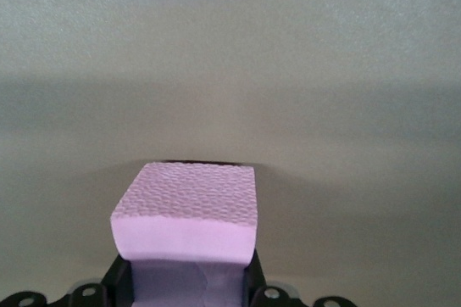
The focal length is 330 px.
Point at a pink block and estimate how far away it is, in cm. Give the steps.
Position in the image: (185, 219)
Endpoints: (116, 246), (251, 256)
Span in pixels = √((251 - 116)² + (256 - 246)²) = 135 px
Actual span ≈ 5.5 cm
Depth = focal length · actual span / span in pixels = 330 · 5.5 / 135 = 13.4 cm
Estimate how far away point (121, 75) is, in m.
0.183
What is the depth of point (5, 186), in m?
0.207
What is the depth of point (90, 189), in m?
0.204
